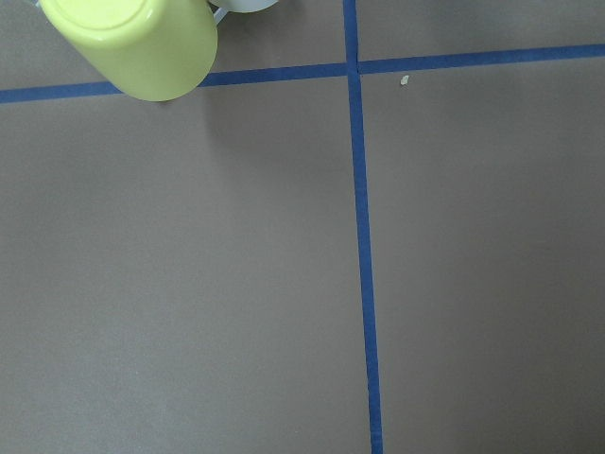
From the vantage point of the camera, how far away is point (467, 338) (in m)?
0.367

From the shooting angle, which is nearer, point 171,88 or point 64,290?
point 171,88

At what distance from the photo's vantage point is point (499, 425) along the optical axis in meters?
0.375

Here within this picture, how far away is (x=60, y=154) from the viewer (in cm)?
34.8

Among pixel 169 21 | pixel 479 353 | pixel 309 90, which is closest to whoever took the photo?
pixel 169 21

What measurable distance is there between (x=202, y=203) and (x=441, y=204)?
7.57 inches

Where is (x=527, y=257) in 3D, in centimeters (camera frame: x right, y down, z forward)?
(18.4, 2.3, 35.9)

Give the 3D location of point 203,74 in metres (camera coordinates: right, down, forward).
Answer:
(-0.059, -0.093, 0.262)

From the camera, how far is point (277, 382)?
0.370 metres

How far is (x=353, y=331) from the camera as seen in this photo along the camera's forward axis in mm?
365

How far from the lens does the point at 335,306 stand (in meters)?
0.363

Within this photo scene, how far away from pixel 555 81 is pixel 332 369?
29.2 cm

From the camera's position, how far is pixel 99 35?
18.7 centimetres

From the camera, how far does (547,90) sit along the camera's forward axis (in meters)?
0.344

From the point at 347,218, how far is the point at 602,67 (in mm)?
232

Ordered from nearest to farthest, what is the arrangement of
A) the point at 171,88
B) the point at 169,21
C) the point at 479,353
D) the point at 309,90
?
the point at 169,21 → the point at 171,88 → the point at 309,90 → the point at 479,353

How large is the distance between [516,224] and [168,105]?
294 millimetres

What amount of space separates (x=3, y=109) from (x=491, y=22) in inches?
15.21

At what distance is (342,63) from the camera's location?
342mm

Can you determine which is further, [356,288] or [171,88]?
[356,288]

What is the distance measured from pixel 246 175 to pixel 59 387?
0.239m

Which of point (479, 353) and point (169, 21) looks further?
point (479, 353)

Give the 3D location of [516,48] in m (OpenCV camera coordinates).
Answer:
(0.166, -0.141, 0.341)
